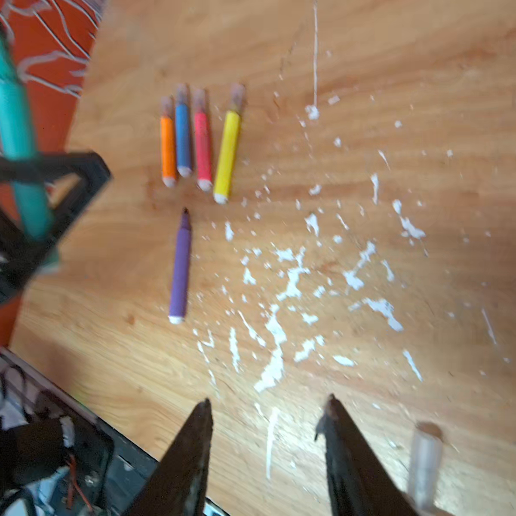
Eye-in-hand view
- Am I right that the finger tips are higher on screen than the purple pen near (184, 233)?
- No.
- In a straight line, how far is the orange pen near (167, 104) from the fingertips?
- Around 16.9 inches.
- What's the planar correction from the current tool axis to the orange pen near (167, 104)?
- Left by 5.5 inches, up by 2.9 inches.
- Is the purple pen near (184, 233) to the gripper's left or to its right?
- Left.
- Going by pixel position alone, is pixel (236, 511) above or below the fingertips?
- Below.
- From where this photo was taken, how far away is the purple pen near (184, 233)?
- Around 13.1 inches.
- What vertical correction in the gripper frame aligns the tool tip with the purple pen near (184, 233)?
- Down by 1.8 inches.
